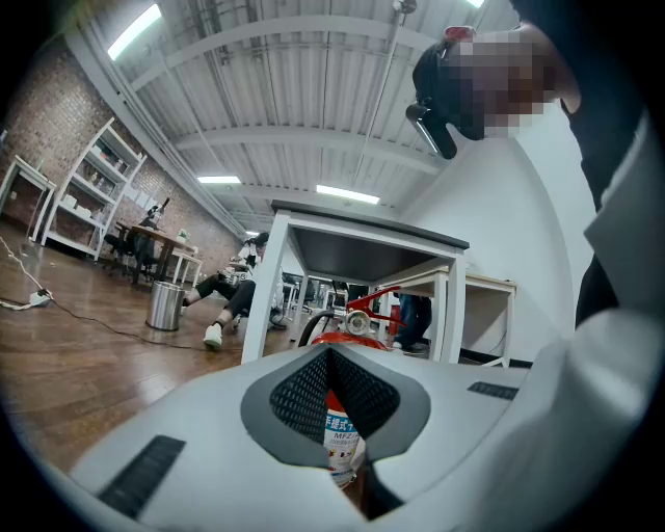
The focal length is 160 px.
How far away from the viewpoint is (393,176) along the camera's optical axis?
289.4 centimetres

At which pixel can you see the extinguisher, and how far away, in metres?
(352, 331), 0.220 metres

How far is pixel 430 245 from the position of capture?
554 millimetres

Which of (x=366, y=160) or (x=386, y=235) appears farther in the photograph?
(x=366, y=160)

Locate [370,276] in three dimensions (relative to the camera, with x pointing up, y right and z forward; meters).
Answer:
(-0.125, 0.346, 1.332)

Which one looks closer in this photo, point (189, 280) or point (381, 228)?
point (381, 228)

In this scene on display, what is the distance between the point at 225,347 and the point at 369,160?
3425 millimetres

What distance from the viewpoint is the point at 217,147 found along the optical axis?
8.061 ft

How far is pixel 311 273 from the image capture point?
1603mm

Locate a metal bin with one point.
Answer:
(164, 304)

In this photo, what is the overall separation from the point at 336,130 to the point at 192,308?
3349 mm

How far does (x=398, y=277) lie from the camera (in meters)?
1.07

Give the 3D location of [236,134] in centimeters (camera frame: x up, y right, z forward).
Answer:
(221.1, -162.0, 200.9)

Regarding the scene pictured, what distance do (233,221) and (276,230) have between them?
5.67 metres

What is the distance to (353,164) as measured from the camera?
2.81m

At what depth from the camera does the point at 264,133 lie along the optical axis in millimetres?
2029

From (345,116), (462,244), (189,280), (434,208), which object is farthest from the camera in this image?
(189,280)

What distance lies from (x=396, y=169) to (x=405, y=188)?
23.50 inches

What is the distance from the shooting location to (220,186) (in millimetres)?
3607
